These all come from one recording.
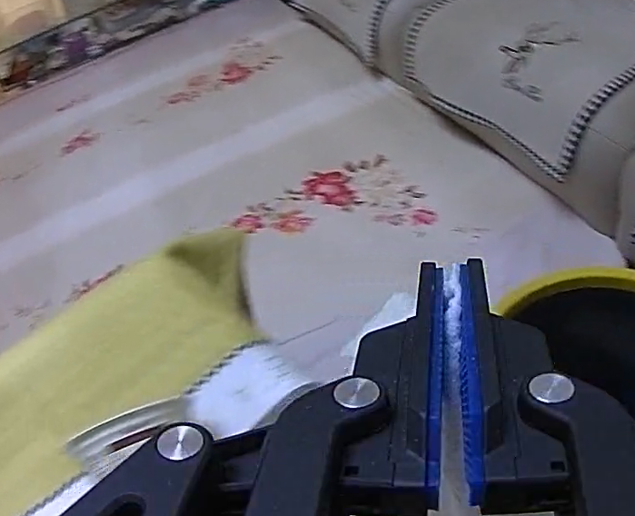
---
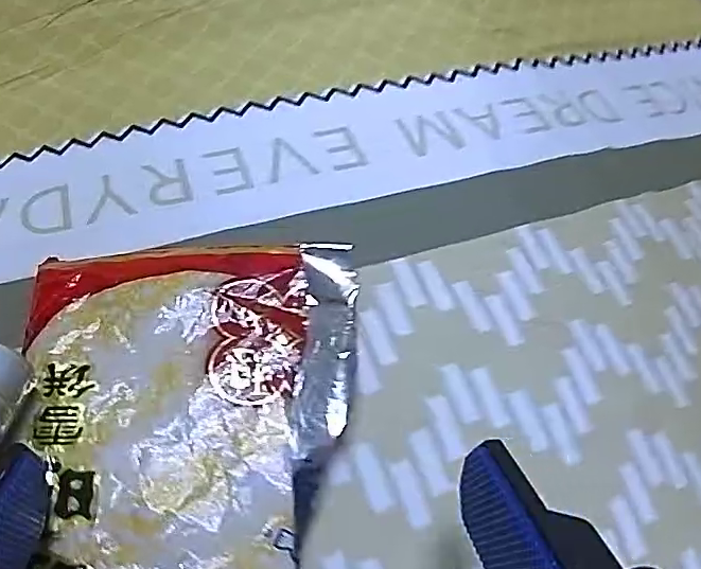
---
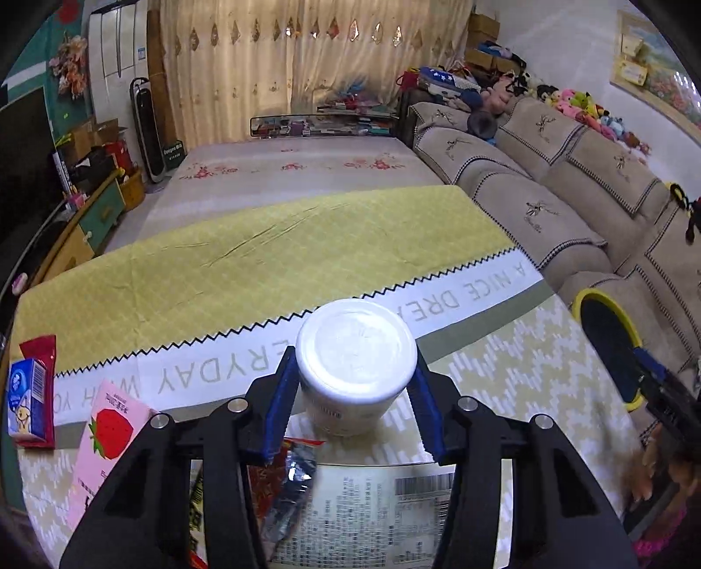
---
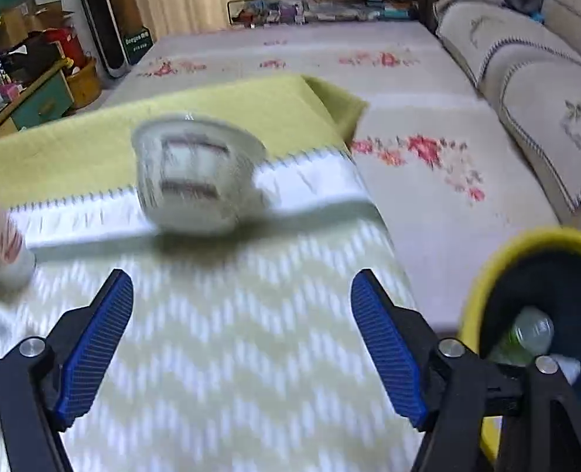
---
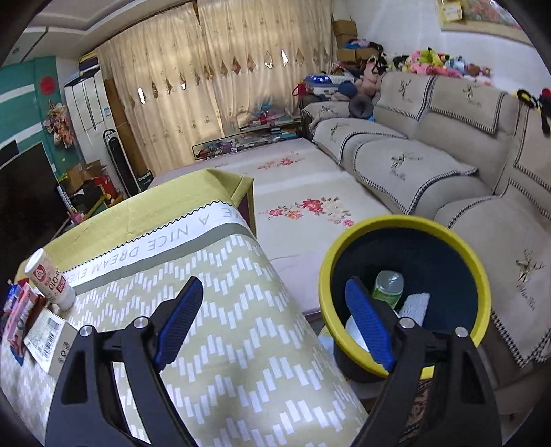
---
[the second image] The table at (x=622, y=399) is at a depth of 150 mm.
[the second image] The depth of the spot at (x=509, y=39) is 237 mm.
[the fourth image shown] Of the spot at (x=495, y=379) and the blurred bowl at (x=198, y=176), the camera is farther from the blurred bowl at (x=198, y=176).
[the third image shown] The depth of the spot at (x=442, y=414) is 72 mm.
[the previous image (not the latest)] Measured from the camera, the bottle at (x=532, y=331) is 305 mm away.
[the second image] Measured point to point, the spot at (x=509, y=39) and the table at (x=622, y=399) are 150 mm apart.
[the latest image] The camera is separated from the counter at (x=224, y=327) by 148 mm.
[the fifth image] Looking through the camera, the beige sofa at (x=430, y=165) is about 736 mm away.
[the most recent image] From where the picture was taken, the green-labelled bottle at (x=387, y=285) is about 288 mm away.
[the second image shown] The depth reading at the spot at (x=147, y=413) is 122 mm.
